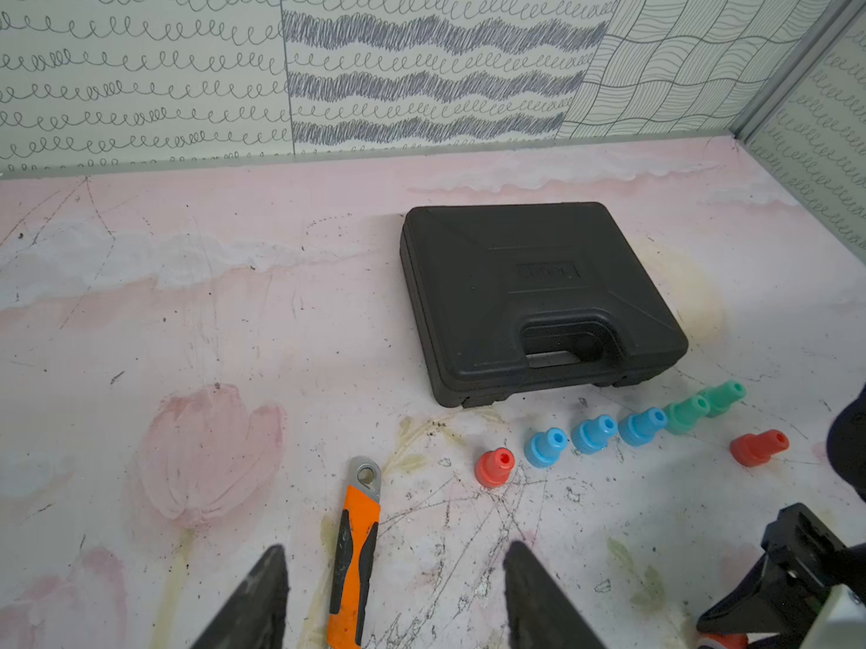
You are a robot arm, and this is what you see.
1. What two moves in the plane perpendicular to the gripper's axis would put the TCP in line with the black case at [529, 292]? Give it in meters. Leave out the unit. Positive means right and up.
+0.119, -0.034
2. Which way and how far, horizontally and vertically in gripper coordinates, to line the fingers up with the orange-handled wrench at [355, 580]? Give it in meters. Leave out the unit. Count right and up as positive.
-0.028, -0.171
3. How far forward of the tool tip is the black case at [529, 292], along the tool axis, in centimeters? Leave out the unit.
27.3
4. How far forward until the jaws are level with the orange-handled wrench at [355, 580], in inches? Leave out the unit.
4.4
